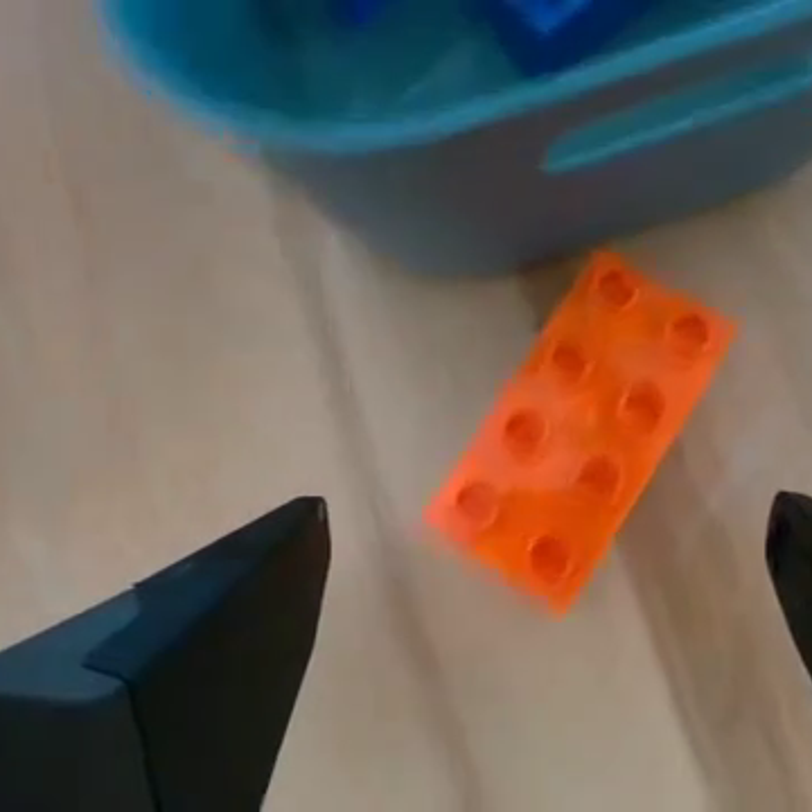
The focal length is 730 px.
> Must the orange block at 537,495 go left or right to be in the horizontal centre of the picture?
left
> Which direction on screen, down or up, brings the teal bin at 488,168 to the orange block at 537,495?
down
